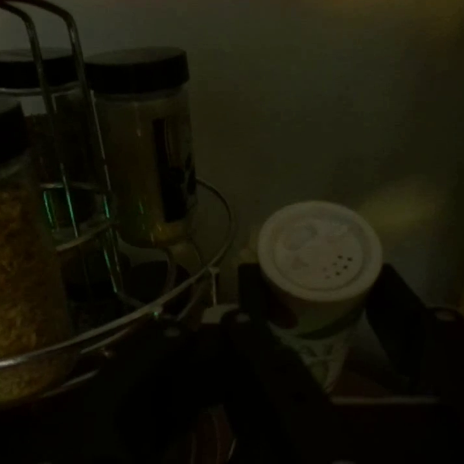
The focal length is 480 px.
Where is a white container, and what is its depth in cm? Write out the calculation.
Position in the image: (319, 245)
Opposite edges: (262, 270), (363, 309)
Apparent span = √((363 - 262)² + (309 - 270)²) = 108 px
Real span ≈ 3.6 cm
Distance from the camera = focal length · real span / apparent span = 480 · 3.6 / 108 = 16.0 cm
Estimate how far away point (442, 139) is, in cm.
27.9
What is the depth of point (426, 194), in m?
0.297
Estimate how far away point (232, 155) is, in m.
0.378
